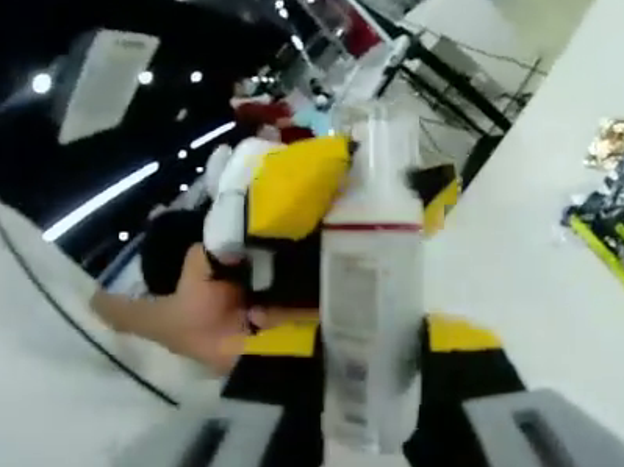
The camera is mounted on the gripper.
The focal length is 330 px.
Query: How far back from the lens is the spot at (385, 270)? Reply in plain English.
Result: The spot at (385, 270) has a depth from the camera of 9.2cm.
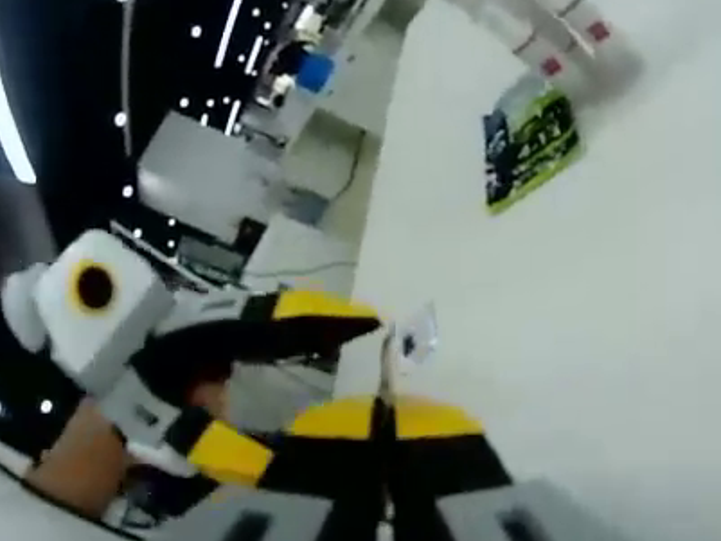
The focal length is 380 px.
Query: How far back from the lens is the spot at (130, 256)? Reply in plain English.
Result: The spot at (130, 256) has a depth from the camera of 17.2cm.
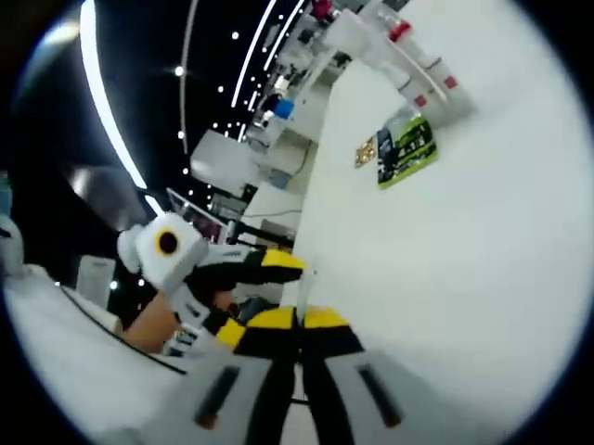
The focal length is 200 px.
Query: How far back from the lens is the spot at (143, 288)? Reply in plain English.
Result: The spot at (143, 288) has a depth from the camera of 327.8cm.
